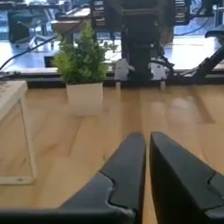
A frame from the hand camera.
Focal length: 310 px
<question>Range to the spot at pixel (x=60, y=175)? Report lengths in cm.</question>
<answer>Approximately 43.3 centimeters.</answer>
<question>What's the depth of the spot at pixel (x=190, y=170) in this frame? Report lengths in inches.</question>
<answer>Approximately 3.0 inches.</answer>
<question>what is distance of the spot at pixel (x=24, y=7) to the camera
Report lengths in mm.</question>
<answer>Approximately 3885 millimeters.</answer>
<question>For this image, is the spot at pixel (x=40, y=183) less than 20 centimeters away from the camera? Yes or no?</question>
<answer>No.</answer>
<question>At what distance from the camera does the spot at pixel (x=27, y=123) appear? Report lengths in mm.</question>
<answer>Approximately 390 millimeters.</answer>
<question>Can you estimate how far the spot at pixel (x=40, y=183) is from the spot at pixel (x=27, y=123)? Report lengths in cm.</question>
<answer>Approximately 8.5 centimeters.</answer>
